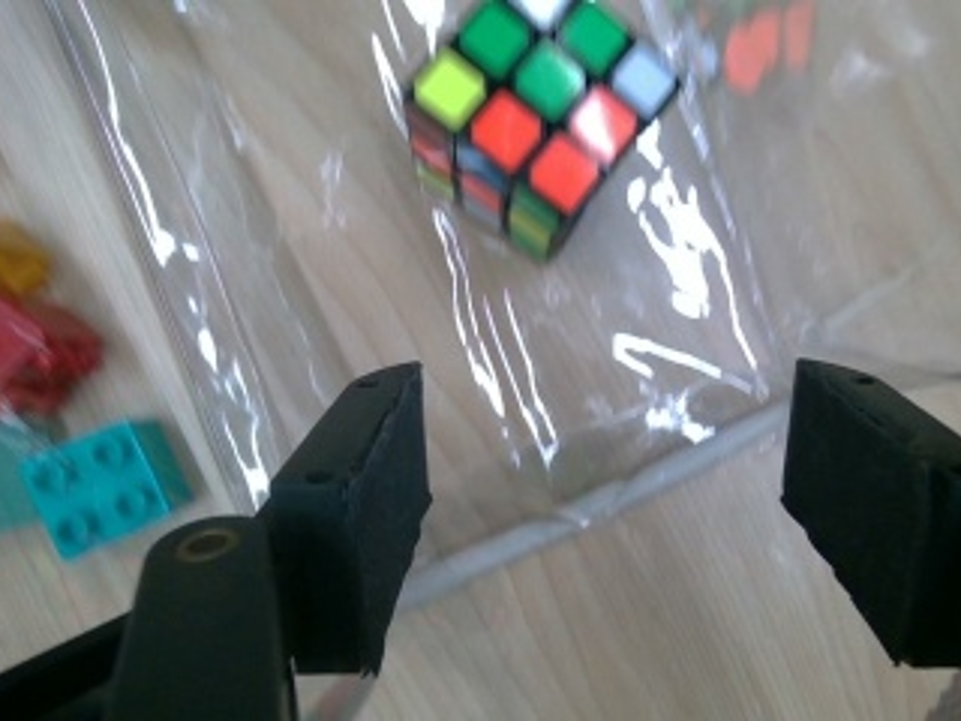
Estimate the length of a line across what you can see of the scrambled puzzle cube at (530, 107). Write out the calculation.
Physical span ≈ 5.3 cm
Opposite edges: (448, 47), (610, 166)
Apparent span = √((610 − 448)² + (166 − 47)²) = 201 px
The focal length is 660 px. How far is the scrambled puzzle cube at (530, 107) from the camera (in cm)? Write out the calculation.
Depth = focal length × physical span ÷ apparent span = 660 × 5.3 ÷ 201 = 17.4 cm
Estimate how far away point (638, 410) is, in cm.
23.5
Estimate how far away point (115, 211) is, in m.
0.209
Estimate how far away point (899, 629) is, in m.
0.076
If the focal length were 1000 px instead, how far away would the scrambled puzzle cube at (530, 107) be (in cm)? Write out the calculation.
Depth = focal length × physical span ÷ apparent span = 1000 × 5.3 ÷ 201 = 26.4 cm
